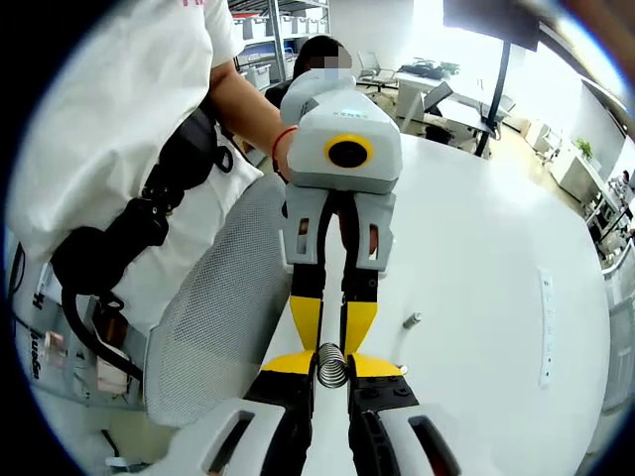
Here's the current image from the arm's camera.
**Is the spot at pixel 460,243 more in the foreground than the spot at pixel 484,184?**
Yes

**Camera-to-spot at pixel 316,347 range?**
130 mm

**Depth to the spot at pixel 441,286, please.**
345 mm

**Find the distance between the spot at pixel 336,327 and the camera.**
324 mm

